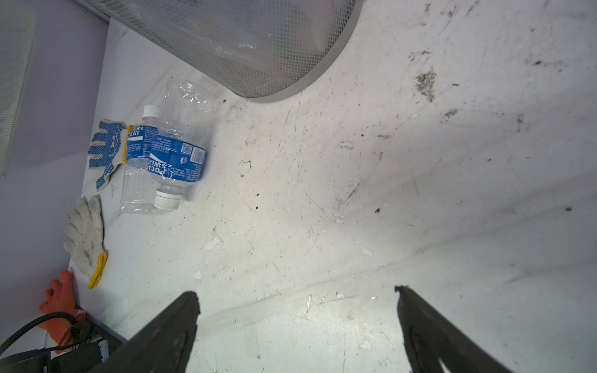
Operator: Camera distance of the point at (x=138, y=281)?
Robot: 359 mm.
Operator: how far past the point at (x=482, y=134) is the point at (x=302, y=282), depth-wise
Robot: 54 mm.
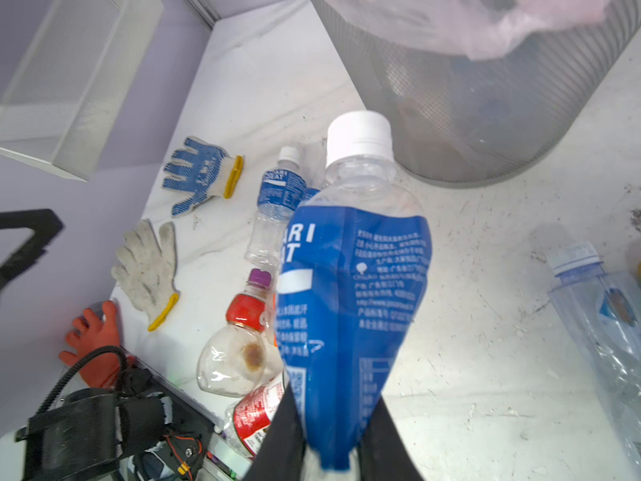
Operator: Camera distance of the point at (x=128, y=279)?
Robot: 538 mm.
